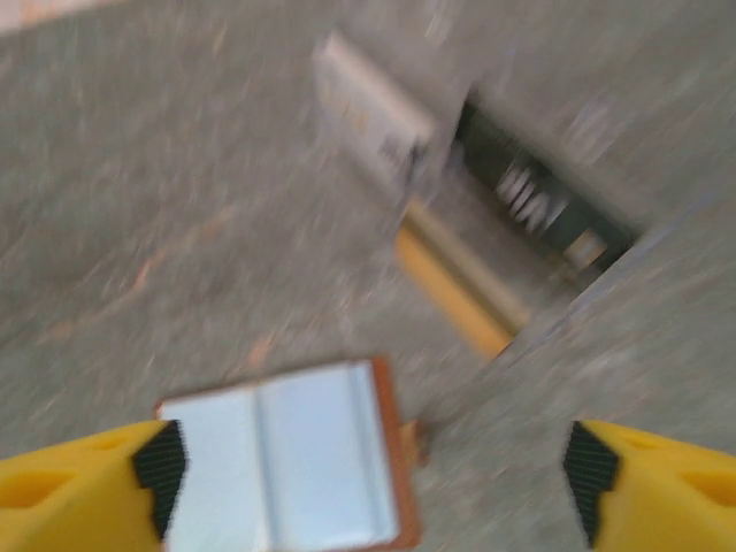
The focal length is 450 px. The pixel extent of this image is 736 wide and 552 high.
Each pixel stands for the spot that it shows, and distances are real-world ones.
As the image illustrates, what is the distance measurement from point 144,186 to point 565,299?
31.4cm

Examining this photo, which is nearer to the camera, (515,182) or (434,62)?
(515,182)

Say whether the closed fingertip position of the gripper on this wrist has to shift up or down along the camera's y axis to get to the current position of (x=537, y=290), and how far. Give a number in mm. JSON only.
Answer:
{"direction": "up", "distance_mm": 27}

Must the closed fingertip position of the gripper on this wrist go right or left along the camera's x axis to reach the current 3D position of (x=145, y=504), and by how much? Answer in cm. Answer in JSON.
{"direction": "left", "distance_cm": 3.9}

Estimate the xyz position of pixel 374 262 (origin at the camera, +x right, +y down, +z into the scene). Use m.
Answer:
(0.001, -0.006, 0.287)

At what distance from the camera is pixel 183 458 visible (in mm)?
90

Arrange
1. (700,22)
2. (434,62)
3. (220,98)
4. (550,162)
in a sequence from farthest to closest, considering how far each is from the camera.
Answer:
(220,98)
(700,22)
(434,62)
(550,162)

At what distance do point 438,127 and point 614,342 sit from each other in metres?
0.149

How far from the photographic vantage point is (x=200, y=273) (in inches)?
12.50

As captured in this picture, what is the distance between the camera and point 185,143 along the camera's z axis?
0.350m

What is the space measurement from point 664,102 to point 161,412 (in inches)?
14.64

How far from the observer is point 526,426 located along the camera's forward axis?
24.3cm

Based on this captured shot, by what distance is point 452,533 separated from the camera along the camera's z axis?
239 millimetres

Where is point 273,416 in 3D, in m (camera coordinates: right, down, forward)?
(-0.060, 0.087, 0.270)

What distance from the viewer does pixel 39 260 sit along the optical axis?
0.357 m

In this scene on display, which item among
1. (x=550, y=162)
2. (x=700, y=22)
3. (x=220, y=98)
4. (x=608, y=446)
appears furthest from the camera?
(x=220, y=98)

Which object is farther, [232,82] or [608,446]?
[232,82]

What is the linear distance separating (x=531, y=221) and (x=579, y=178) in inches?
1.11

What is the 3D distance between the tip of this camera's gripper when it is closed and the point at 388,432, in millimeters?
175

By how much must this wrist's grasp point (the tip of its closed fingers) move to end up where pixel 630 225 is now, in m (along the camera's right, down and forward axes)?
(0.093, -0.052, 0.067)

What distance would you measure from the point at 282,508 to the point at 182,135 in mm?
280

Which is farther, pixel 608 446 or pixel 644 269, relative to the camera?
pixel 644 269

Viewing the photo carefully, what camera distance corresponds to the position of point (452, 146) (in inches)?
8.34

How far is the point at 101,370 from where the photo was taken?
0.317m

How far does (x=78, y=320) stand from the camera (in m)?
0.333

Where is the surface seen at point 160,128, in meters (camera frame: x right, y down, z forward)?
(-0.171, -0.116, 0.361)

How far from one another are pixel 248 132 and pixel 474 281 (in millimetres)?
215
